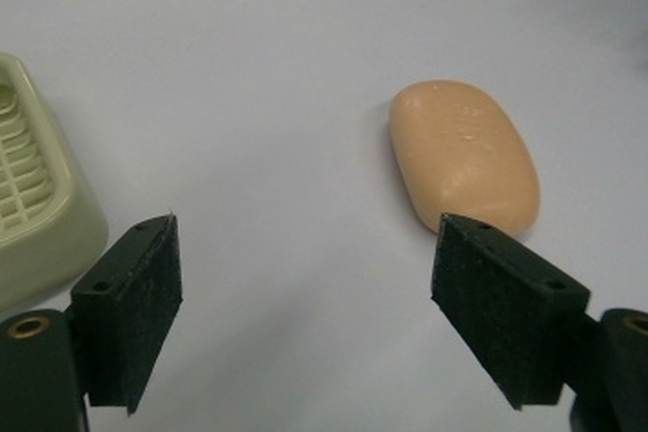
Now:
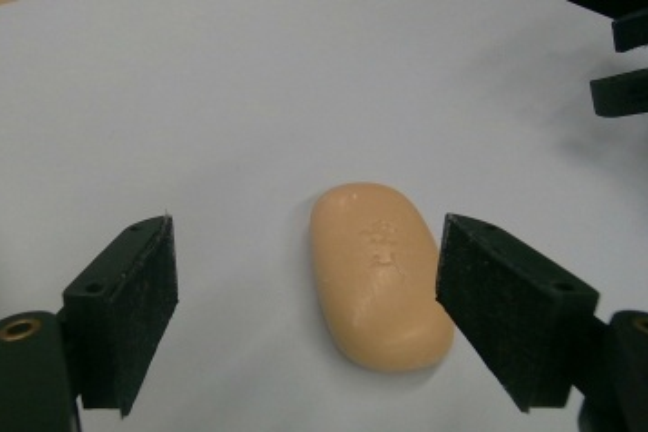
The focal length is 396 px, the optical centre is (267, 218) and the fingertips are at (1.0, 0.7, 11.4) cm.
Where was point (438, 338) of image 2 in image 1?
[523, 211]
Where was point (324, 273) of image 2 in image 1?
[407, 149]
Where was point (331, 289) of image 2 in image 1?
[416, 162]
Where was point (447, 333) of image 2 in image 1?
[533, 206]
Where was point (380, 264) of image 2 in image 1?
[465, 139]
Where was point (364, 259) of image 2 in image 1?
[449, 135]
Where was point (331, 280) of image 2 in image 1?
[415, 155]
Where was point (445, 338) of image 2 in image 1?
[531, 211]
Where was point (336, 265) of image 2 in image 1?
[421, 142]
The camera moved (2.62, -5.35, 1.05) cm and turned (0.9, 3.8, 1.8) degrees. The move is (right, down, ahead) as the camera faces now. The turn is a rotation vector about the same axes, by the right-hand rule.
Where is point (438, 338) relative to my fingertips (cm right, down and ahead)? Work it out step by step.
In image 1: (523, 211)
Lens distortion: small
With the camera's turn undone = (523, 211) rotated by (-0.9, -3.8, -1.8) degrees = (487, 210)
Shift in y = 210 - 338 = -128 px
Pixels from centre = 210 - 218 = -8 px
Depth = (focal length * move down - pixels from centre * move ahead) / shift = (396 * (-5.35) - (-8) * 1.05) / (-128) = (-2118.6 - (-8.4)) / (-128) = -2110.2 / (-128) = 16.5 cm
Right of the camera = (x - centre x) * depth / focal length = (438 - 267) * 16.5 / 396 = 7.1 cm
Down from the camera = (y - centre y) * depth / focal length = (338 - 218) * 16.5 / 396 = 5.0 cm
Offset = (right, down, depth) - fingertips = (7.1, 5.0, 16.5) - (1.0, 0.7, 11.4) = (6.1, 4.3, 5.1) cm
Is that point where the fingertips would close? no
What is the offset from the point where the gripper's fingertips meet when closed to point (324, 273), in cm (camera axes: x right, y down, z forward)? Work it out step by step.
In image 1: (407, 149)
Lens distortion: small
With the camera's turn undone = (407, 149) rotated by (-0.9, -3.8, -1.8) degrees = (376, 153)
Shift in y = 153 - 273 = -120 px
Pixels from centre = 153 - 218 = -65 px
Depth = (focal length * move down - pixels from centre * move ahead) / shift = (396 * (-5.35) - (-65) * 1.05) / (-120) = (-2118.6 - (-68.25)) / (-120) = -2050.35 / (-120) = 17.1 cm
Right of the camera = (x - centre x) * depth / focal length = (324 - 267) * 17.1 / 396 = 2.5 cm
Down from the camera = (y - centre y) * depth / focal length = (273 - 218) * 17.1 / 396 = 2.4 cm
Offset = (right, down, depth) - fingertips = (2.5, 2.4, 17.1) - (1.0, 0.7, 11.4) = (1.5, 1.7, 5.7) cm
Is that point where the fingertips would close? no
